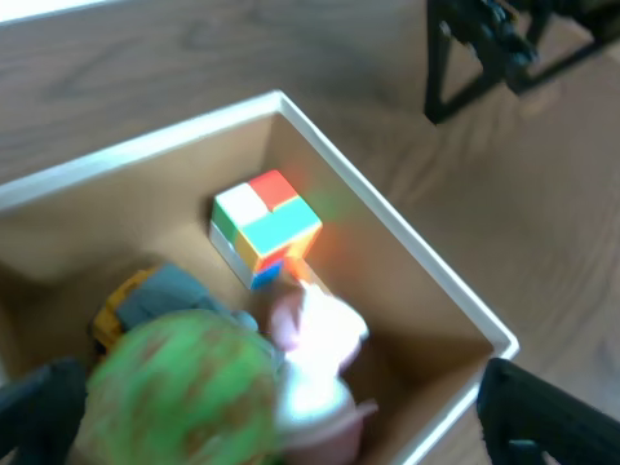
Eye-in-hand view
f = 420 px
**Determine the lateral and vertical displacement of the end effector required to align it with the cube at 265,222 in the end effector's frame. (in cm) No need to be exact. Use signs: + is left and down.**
[1, 4]

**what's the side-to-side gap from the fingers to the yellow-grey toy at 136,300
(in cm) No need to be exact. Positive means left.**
7

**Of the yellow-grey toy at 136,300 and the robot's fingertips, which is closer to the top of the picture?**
the yellow-grey toy at 136,300

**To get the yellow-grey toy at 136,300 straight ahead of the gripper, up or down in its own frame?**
down

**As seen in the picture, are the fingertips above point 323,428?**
yes

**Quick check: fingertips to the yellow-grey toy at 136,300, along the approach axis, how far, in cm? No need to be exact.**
10

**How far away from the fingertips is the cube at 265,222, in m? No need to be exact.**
0.17

